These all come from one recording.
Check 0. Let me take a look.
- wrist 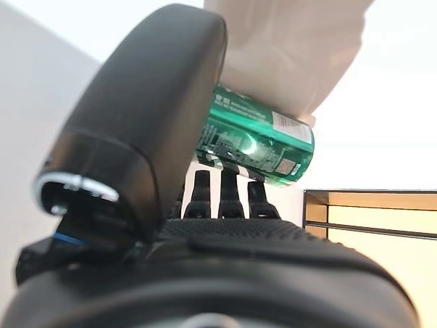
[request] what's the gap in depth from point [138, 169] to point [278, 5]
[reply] Roughly 69 mm farther from the camera.
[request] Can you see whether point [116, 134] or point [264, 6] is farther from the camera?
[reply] Point [264, 6] is the more distant one.
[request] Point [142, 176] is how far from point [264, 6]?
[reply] 119 mm or so.
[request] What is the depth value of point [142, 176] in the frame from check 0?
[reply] About 48 mm.
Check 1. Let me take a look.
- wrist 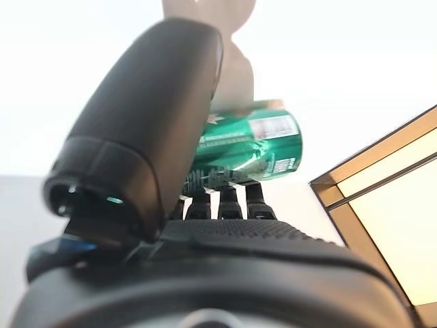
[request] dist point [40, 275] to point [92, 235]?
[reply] About 16 mm apart.
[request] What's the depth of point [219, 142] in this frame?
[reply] The camera is 109 mm from point [219, 142].
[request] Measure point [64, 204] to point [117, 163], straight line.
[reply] About 19 mm, straight-line.
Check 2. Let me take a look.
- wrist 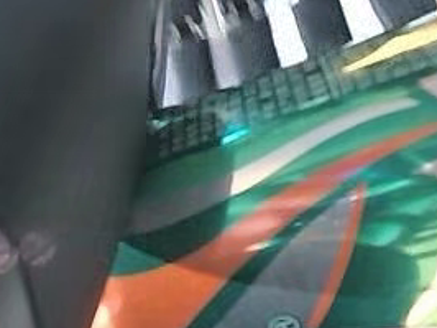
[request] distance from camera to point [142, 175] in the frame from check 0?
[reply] Its depth is about 48 mm.
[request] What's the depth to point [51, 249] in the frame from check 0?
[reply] Depth: 50 mm.
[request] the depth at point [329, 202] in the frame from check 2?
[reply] Estimated at 77 mm.
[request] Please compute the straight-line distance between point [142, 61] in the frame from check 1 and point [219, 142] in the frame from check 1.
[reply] Roughly 57 mm in a straight line.
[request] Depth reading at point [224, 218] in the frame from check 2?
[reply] Roughly 77 mm from the viewpoint.
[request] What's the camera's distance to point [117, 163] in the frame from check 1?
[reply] 47 mm from the camera.
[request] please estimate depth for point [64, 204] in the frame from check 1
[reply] Maybe 51 mm.
